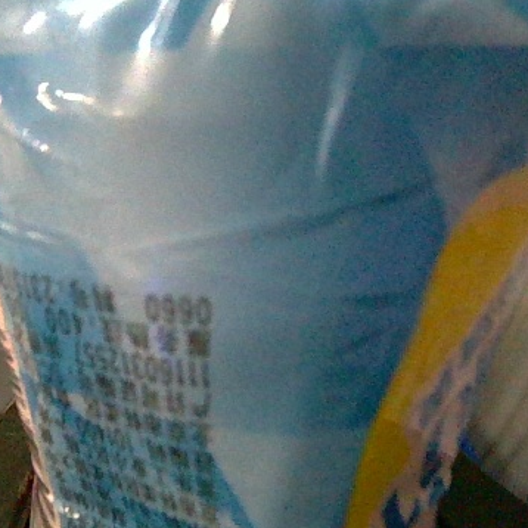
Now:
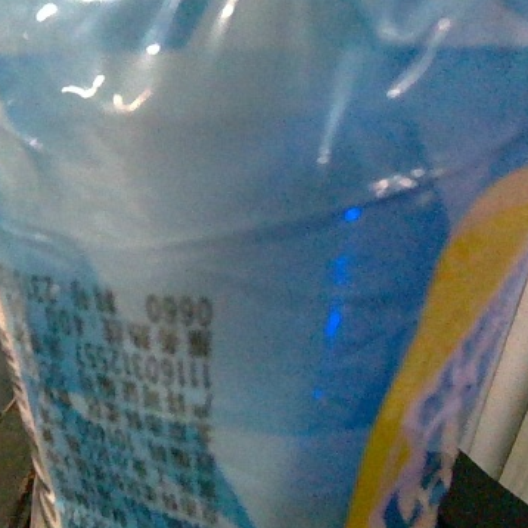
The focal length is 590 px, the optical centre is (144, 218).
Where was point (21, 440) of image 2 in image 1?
on the gripper
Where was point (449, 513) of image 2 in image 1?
on the gripper
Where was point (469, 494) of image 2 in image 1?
on the gripper
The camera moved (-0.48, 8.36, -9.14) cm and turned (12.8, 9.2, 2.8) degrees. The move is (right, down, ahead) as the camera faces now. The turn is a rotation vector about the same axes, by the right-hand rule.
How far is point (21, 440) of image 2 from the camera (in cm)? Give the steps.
Match in image 1: it moves with the camera, so can't triangulate
Depth ≈ 7.4 cm
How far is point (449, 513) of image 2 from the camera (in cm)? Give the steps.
Match in image 1: it moves with the camera, so can't triangulate
Depth ≈ 6.5 cm
